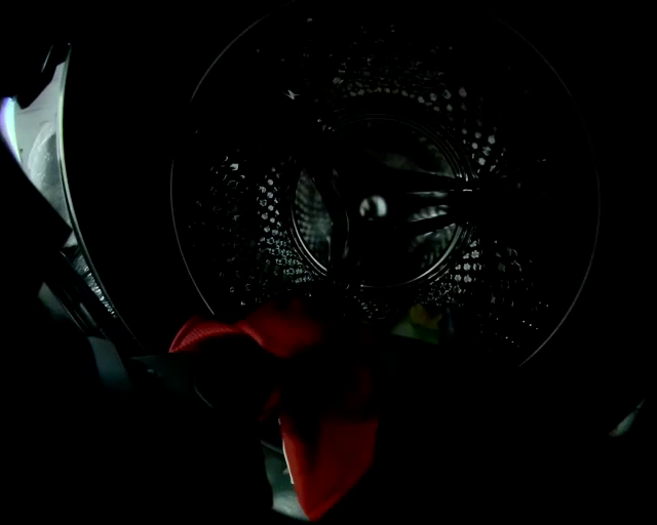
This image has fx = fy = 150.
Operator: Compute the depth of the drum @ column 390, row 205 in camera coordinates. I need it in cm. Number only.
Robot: 38.0
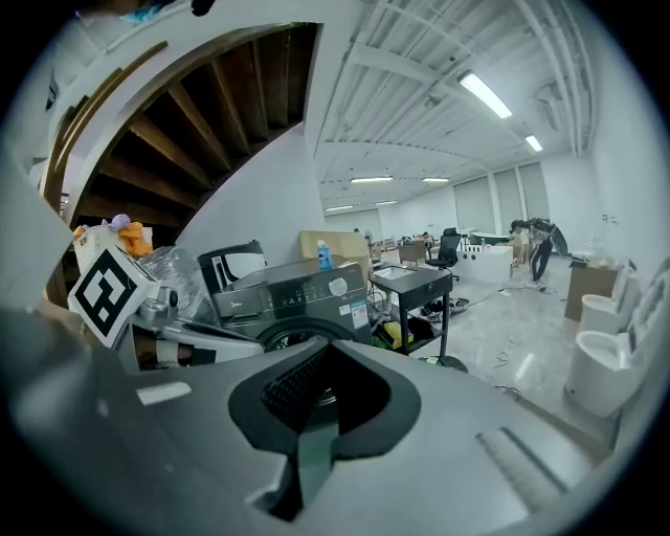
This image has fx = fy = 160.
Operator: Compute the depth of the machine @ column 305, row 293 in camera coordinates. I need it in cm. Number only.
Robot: 51.8
